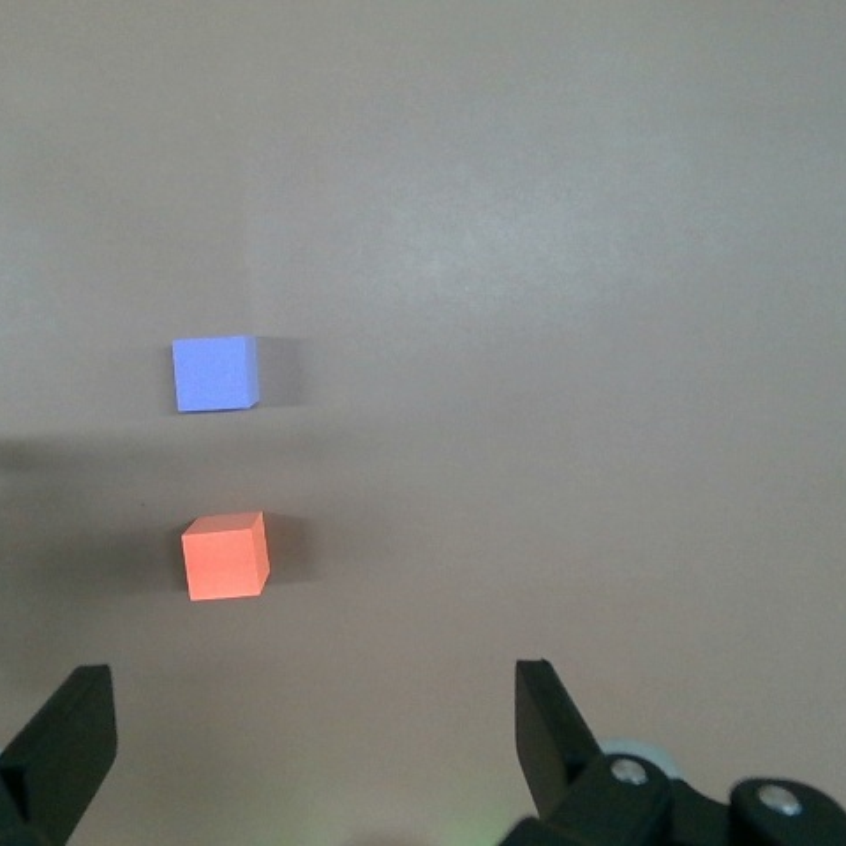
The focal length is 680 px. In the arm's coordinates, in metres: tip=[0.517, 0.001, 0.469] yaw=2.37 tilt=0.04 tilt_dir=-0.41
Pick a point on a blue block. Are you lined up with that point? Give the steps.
Blue block: at (217, 369)
Spot straight below the gripper: (363, 423)
Error right in the image ≈ -0.119 m
Error up in the image ≈ 0.055 m
Image right, in the arm's axes = (cos(yaw), sin(yaw)) = (cos(2.37), sin(2.37)) = (-0.717, 0.697)
Image up, in the arm's axes = (-sin(yaw), cos(yaw)) = (-0.697, -0.717)
Move = error right × image right + error up × image up = -0.119 × (-0.717, 0.697) + 0.055 × (-0.697, -0.717) = (0.047, -0.122) m
New position = tip + move = (0.517, 0.001) + (0.047, -0.122) = (0.564, -0.121) m
Length of the move = √(0.047² + (-0.122)²) = 0.131 m
Lined up (within 0.02 m)? 0.131 ≥ 0.02, so no
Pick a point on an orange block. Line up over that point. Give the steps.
Orange block: at (224, 545)
Spot straight below the gripper: (363, 423)
Error right in the image ≈ -0.122 m
Error up in the image ≈ -0.099 m
Image right, in the arm's axes = (cos(yaw), sin(yaw)) = (cos(2.37), sin(2.37)) = (-0.717, 0.697)
Image up, in the arm's axes = (-sin(yaw), cos(yaw)) = (-0.697, -0.717)
Move = error right × image right + error up × image up = -0.122 × (-0.717, 0.697) + (-0.099) × (-0.697, -0.717) = (0.156, -0.014) m
New position = tip + move = (0.517, 0.001) + (0.156, -0.014) = (0.673, -0.013) m
Length of the move = √(0.156² + (-0.014)²) = 0.157 m
Lined up before the move (within 0.02 m)? 0.157 ≥ 0.02, so no
